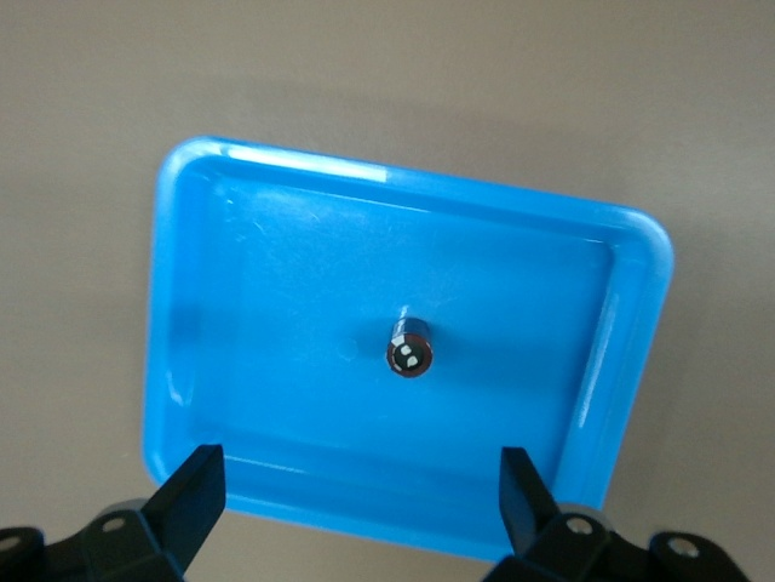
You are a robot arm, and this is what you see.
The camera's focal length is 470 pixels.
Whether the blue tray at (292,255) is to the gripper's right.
no
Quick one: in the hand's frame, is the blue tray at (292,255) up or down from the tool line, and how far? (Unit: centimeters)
7.6 up
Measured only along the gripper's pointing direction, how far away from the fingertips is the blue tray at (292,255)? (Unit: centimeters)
17.8
